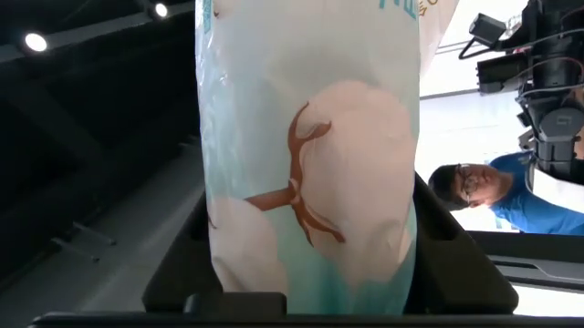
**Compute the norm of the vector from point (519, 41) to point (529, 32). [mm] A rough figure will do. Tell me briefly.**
The distance of point (519, 41) from point (529, 32) is about 14 mm.

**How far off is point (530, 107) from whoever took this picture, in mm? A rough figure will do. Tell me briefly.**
The distance between the lens and point (530, 107) is 441 mm.

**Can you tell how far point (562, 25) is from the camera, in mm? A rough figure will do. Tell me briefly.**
Seen from the camera, point (562, 25) lies at a depth of 358 mm.

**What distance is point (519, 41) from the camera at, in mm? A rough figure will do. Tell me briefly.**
Point (519, 41) sits 395 mm from the camera.

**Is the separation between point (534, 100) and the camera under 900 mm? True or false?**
true

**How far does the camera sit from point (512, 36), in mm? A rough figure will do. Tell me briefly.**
Looking through the camera, point (512, 36) is about 400 mm away.

